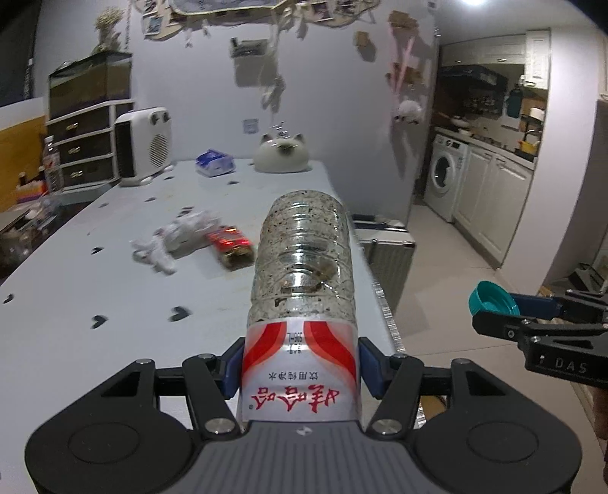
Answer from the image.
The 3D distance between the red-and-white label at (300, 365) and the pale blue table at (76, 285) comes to 17 in.
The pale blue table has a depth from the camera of 14 in.
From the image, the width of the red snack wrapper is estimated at 2 in.
